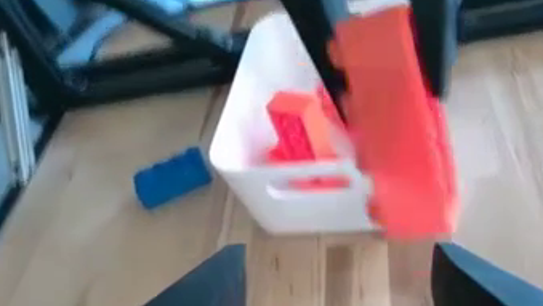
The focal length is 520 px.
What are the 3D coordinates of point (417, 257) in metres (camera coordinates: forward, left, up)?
(0.355, -0.102, -0.072)

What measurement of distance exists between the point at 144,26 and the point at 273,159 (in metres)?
0.212

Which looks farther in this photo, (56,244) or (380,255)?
(56,244)

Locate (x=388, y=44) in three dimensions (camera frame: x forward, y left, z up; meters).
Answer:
(0.151, -0.034, 0.031)

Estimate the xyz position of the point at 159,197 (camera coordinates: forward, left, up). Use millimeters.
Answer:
(461, 98, -40)

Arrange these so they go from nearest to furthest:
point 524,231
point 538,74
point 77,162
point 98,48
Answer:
1. point 524,231
2. point 538,74
3. point 77,162
4. point 98,48

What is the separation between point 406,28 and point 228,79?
43.3 cm

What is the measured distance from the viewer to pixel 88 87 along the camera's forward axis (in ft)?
2.011

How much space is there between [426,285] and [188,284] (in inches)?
11.29

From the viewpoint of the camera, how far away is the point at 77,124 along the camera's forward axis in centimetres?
60.2

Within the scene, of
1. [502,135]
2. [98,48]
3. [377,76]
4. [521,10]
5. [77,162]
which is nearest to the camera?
[377,76]

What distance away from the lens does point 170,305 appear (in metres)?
0.076

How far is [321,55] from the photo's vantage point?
16.0 centimetres

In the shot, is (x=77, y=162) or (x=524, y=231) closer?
(x=524, y=231)

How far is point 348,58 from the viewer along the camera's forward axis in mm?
156

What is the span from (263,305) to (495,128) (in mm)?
235

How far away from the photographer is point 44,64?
0.573 meters

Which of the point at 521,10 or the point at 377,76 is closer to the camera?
the point at 377,76

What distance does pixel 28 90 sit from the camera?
1.935 ft

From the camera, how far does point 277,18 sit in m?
0.479

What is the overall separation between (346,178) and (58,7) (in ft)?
1.387

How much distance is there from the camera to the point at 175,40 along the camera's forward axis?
540mm

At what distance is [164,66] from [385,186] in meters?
0.487
